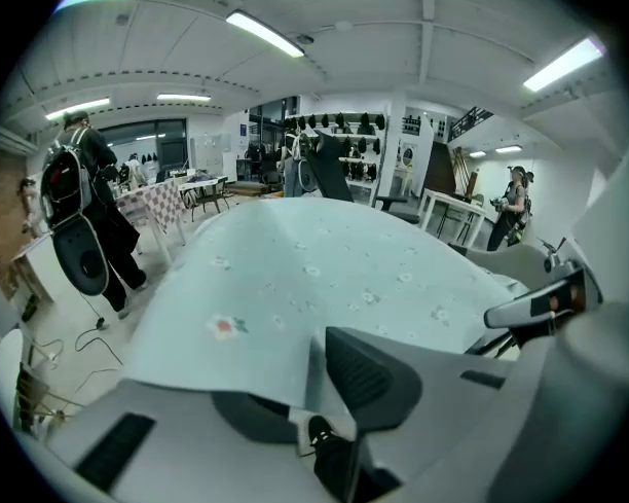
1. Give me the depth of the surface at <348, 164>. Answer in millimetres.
2548 mm
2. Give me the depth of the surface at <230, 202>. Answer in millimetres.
3284 mm
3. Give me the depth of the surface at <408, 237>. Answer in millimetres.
355 mm
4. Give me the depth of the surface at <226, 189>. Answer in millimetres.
4258 mm
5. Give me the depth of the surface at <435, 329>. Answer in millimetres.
147 mm
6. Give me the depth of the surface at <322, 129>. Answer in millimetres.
2439 mm
